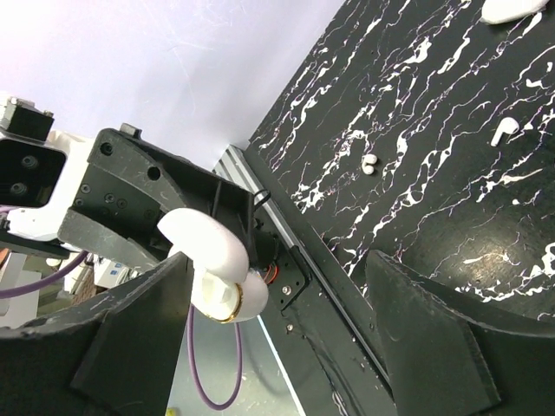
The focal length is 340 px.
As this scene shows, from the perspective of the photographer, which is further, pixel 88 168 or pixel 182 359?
pixel 182 359

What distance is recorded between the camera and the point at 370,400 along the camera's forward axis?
0.389 metres

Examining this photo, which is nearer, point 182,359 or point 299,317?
point 299,317

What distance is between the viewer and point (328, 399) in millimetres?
426

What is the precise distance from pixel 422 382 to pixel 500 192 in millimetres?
335

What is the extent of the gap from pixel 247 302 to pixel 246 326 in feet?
1.481

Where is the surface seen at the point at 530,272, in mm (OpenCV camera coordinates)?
(236, 58, 317)

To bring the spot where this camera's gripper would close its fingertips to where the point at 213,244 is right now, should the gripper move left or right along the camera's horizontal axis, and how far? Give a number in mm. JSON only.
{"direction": "left", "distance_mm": 25}

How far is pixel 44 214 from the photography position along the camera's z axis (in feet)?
0.727

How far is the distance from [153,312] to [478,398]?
0.283 ft

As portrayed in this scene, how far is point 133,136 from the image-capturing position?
0.214 metres

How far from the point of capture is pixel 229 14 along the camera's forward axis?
60.5 centimetres

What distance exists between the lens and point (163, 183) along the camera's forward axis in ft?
0.616

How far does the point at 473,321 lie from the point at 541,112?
15.03 inches

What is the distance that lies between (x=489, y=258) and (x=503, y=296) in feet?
0.128

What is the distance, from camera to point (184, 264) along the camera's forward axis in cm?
13.4

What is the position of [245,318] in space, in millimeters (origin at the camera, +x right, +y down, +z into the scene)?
(-16, 49, 154)

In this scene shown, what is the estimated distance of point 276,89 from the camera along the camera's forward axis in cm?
70.4

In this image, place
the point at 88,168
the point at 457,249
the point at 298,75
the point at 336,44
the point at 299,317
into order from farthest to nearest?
the point at 298,75
the point at 336,44
the point at 299,317
the point at 457,249
the point at 88,168

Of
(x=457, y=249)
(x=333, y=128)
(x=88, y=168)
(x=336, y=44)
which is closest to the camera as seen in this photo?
(x=88, y=168)

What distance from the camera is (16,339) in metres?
0.051

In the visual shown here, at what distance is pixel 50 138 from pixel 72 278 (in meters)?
1.269

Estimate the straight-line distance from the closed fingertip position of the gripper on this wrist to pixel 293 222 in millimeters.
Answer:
420

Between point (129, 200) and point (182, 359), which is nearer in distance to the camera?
point (129, 200)

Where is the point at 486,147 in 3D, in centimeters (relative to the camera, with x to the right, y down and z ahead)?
(22.9, -7.1, 37.6)

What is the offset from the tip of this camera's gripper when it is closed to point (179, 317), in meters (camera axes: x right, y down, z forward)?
(-0.037, 0.021, -0.021)

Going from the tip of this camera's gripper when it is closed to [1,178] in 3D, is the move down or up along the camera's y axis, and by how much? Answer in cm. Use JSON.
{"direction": "up", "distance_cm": 3.8}
